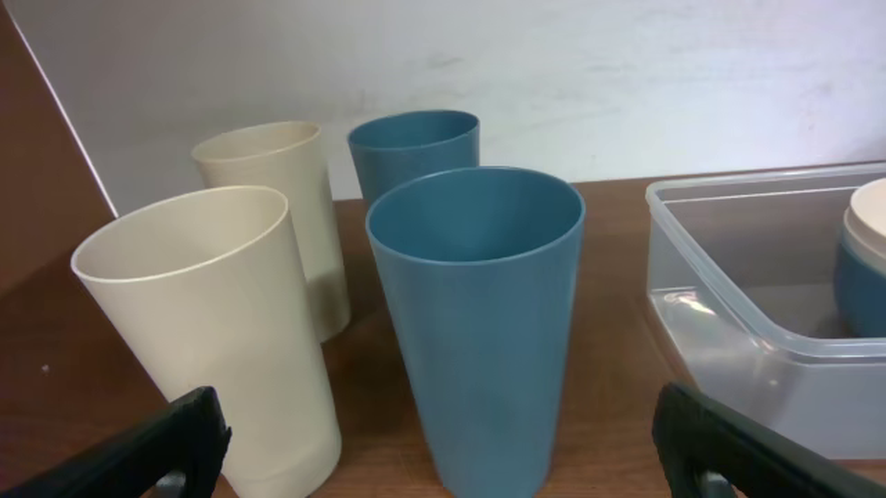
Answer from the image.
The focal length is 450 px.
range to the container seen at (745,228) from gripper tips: 0.356 m.
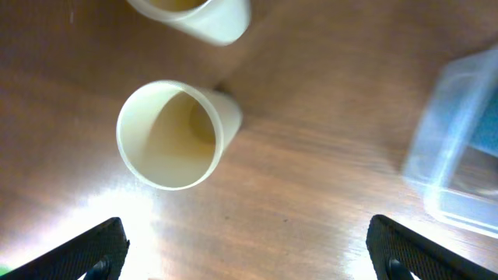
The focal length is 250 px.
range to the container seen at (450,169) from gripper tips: 0.367 m.
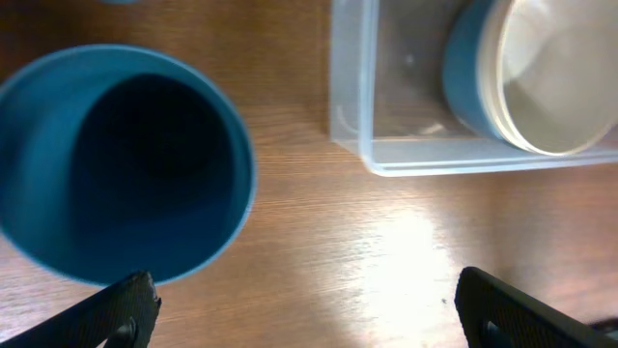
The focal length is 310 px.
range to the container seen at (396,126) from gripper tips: 0.266 m.
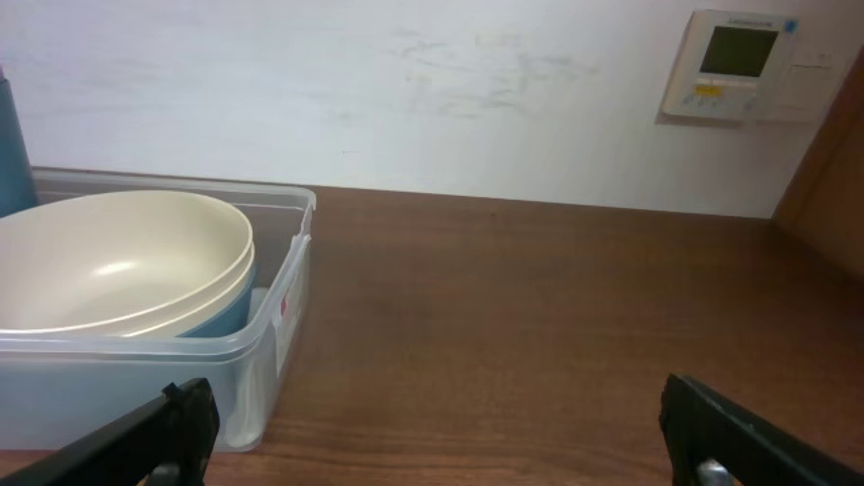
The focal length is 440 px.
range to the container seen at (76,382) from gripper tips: 0.212 m.
